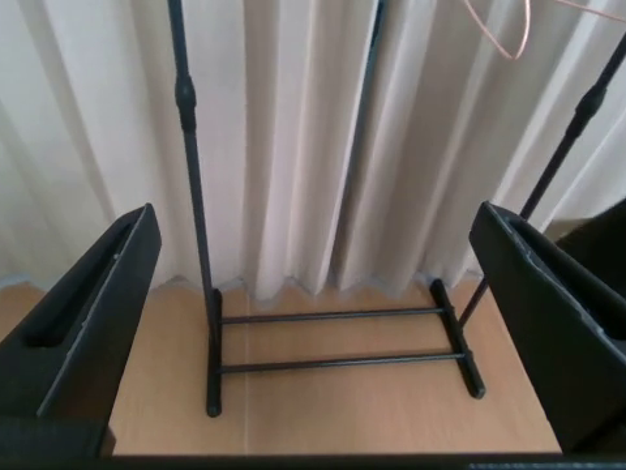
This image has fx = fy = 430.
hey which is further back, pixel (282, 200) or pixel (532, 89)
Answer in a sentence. Of pixel (282, 200) and pixel (532, 89), the one farther from the camera is pixel (282, 200).
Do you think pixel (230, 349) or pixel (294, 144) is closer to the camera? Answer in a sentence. Comparing pixel (230, 349) and pixel (294, 144), the smaller distance from the camera belongs to pixel (294, 144).
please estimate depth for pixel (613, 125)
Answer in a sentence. The distance between the camera and pixel (613, 125) comes out to 107.0cm.
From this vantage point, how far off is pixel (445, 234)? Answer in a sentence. Pixel (445, 234) has a depth from the camera of 137.7cm.
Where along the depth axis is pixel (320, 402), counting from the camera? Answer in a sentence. The distance between the lens and pixel (320, 402) is 121.2cm.
